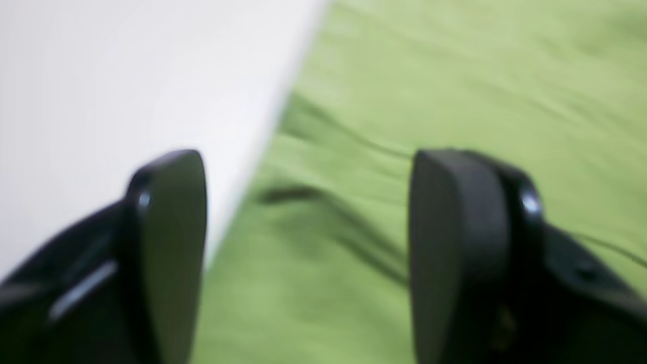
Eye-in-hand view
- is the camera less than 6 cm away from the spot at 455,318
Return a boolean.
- False
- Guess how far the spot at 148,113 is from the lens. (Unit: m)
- Approximately 0.231 m.
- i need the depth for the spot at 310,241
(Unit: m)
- Its depth is about 0.214 m.
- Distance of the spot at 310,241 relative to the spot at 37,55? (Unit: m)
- roughly 0.139 m
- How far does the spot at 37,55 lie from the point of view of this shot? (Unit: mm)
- It's roughly 235 mm from the lens.
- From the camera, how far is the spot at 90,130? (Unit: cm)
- That's 22.2 cm.
